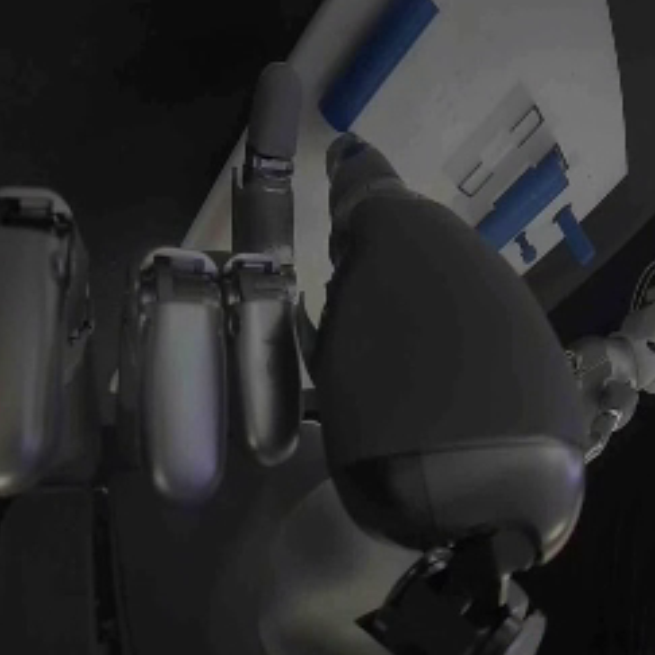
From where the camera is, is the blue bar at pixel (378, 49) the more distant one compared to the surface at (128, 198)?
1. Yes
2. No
2.
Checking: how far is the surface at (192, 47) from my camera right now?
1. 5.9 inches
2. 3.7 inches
2.
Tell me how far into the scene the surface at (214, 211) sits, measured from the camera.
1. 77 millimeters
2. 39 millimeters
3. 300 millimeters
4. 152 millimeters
4.
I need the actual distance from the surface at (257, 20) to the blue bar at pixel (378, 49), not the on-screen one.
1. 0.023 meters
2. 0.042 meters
2.
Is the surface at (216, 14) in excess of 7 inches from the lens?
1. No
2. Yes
1.
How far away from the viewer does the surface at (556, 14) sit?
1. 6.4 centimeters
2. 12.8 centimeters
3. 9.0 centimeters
2.
